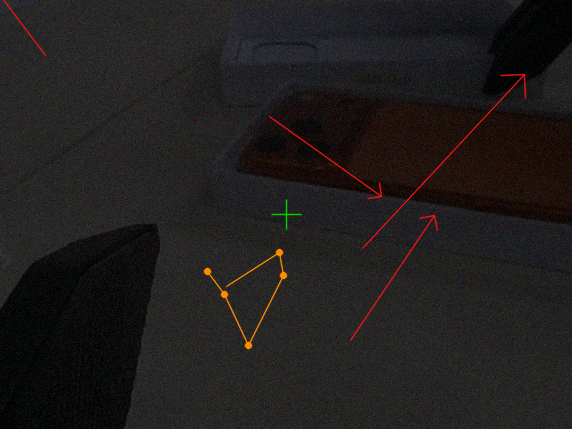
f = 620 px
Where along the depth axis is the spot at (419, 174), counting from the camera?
roughly 23.9 centimetres
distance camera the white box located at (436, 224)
roughly 22.9 centimetres
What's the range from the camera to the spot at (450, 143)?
roughly 25.7 centimetres
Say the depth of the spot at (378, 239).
roughly 24.3 centimetres
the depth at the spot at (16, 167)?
roughly 30.3 centimetres
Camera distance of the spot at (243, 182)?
roughly 25.1 centimetres
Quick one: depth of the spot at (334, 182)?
roughly 24.2 centimetres
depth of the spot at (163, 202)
roughly 27.1 centimetres
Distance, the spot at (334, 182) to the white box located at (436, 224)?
roughly 4.3 centimetres
